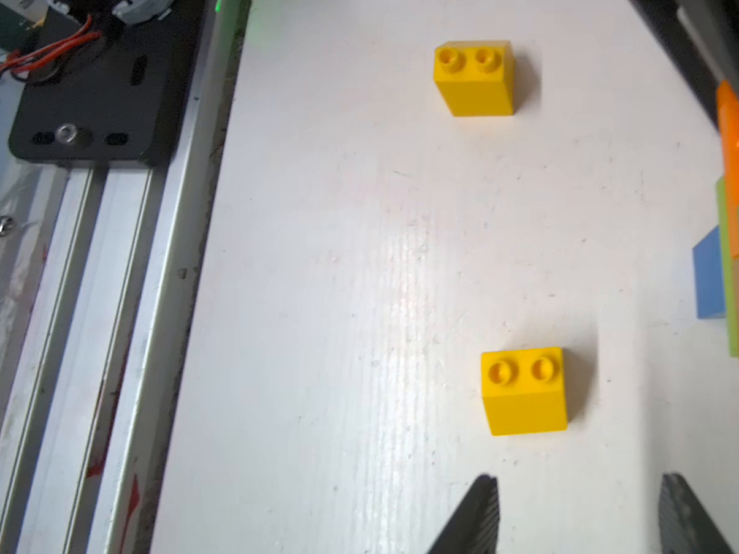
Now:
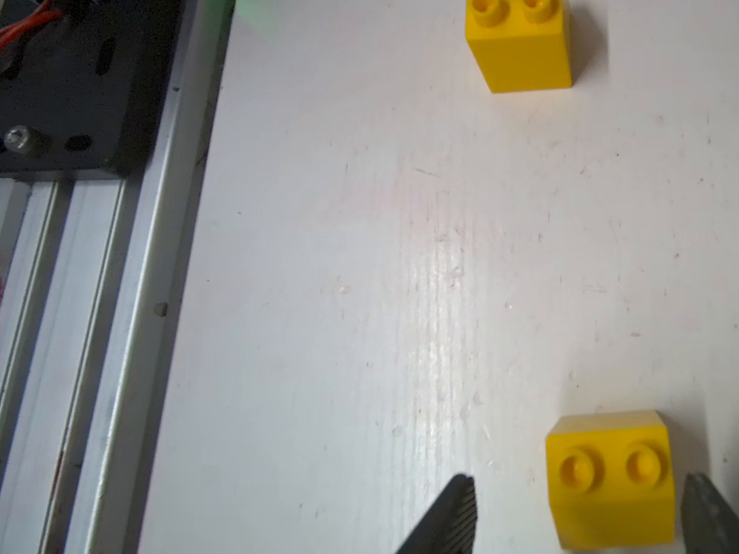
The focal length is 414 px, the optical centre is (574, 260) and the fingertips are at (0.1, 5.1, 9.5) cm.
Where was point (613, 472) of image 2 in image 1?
[523, 373]
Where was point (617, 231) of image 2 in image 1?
[542, 222]
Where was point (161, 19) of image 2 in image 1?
[186, 42]
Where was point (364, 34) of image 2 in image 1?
[353, 65]
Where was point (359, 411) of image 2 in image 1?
[345, 349]
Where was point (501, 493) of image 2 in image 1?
[451, 405]
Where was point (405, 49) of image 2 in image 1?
[386, 80]
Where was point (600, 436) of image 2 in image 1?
[517, 352]
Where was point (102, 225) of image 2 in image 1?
[132, 204]
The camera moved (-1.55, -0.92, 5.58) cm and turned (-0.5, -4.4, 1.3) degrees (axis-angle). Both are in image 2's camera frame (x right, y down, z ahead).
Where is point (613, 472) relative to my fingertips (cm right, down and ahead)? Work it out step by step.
Same point in image 1: (523, 373)
Lens distortion: small
Without the rotation = (523, 373) rotated by (0.5, 4.4, -1.3) degrees = (558, 369)
Shift in y = 369 - 472 = -103 px
Pixels from centre = 369 - 260 = 109 px
Depth = (focal length · move down - pixels from centre · move ahead) / shift = (414 · (-0.92) - 109 · 5.58) / (-103) = (-380.88 - 608.22) / (-103) = -989.1 / (-103) = 9.6 cm
Right of the camera ≈ 0.9 cm
Down from the camera ≈ 4.6 cm
From the fingertips = (right, down, depth) - fingertips = (0.9, 4.6, 9.6) - (0.1, 5.1, 9.5) = (0.8, -0.5, 0.1) cm
Between the fingers? yes
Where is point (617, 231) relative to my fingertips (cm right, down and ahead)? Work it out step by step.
Same point in image 1: (542, 222)
Lens distortion: small
Without the rotation = (542, 222) rotated by (0.5, 4.4, -1.3) degrees = (573, 219)
Shift in x = 573 - 617 = -44 px
Pixels from centre = 573 - 574 = -1 px
Depth = (focal length · move right - pixels from centre · move ahead) / shift = (414 · (-1.55) - (-1) · 5.58) / (-44) = (-641.7 - (-5.58)) / (-44) = -636.12 / (-44) = 14.5 cm
Right of the camera = (x - centre x) · depth / focal length = (617 - 574) · 14.5 / 414 = 1.5 cm
Down from the camera = (y - centre y) · depth / focal length = (231 - 260) · 14.5 / 414 = -1.0 cm
From the fingertips = (right, down, depth) - fingertips = (1.5, -1.0, 14.5) - (0.1, 5.1, 9.5) = (1.4, -6.1, 5.0) cm
Between the fingers? no
